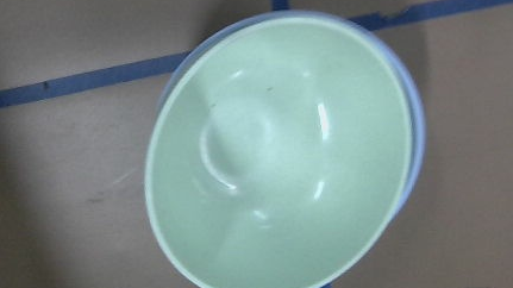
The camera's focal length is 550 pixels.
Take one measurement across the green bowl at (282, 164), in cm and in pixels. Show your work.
Real span ~ 13.9 cm
Opposite edges: (189, 277), (365, 31)
Span in the image = sqrt((365 - 189)**2 + (277 - 31)**2) = 302 px
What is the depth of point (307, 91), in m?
0.307
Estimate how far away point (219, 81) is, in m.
0.286
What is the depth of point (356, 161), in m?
0.304
